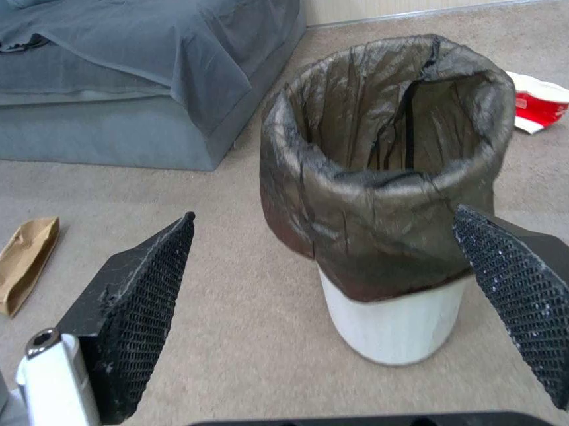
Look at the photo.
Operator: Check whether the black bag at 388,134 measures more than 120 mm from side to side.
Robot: Yes
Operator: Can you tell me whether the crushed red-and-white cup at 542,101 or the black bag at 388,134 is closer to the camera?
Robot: The black bag
